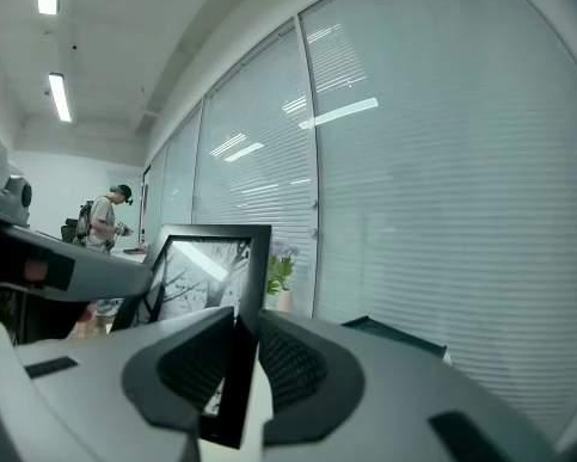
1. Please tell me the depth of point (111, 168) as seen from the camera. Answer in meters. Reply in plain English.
It's about 2.608 m away.
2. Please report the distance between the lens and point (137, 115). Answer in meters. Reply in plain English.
Estimated at 2.455 m.
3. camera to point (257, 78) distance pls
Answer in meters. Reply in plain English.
Approximately 0.920 m.
